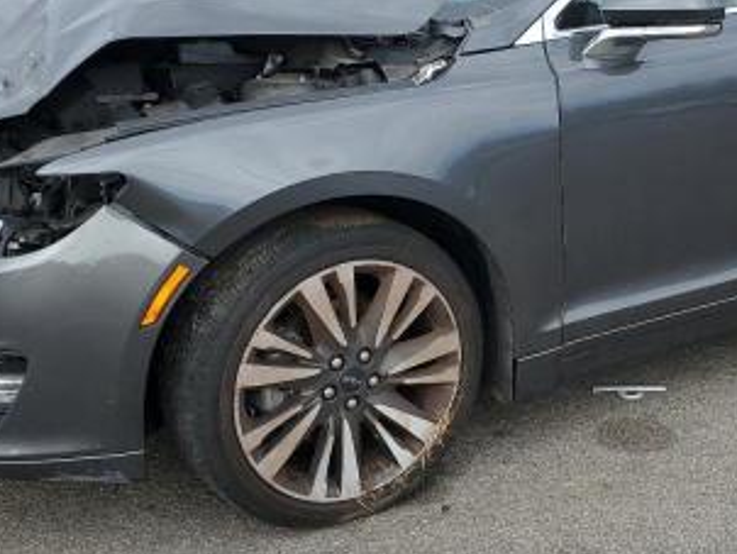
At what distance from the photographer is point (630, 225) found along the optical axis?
3199 millimetres

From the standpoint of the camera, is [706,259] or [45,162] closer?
[45,162]

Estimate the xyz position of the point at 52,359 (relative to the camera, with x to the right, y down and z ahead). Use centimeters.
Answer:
(-65, 17, 271)

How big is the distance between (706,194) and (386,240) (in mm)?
963

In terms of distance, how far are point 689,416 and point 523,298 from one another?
78cm

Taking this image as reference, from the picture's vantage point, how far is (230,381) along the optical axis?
281 cm

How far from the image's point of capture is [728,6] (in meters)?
3.35

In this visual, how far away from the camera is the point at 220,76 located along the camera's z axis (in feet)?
9.96

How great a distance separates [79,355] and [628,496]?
54.4 inches

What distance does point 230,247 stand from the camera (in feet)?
9.08

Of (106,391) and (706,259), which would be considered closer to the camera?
(106,391)

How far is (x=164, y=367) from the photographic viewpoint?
285 centimetres

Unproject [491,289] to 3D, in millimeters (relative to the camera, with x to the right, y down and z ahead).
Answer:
(309, 31, 3102)

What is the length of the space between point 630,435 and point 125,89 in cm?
164

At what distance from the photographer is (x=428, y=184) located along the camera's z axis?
2.88 m

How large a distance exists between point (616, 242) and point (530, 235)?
0.92 ft

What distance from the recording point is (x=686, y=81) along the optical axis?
3.19 meters

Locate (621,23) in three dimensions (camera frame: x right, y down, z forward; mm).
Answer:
(628, -635, 3032)

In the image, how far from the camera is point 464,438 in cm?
350

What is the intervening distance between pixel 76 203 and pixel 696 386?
196cm

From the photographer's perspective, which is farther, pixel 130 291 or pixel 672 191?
pixel 672 191
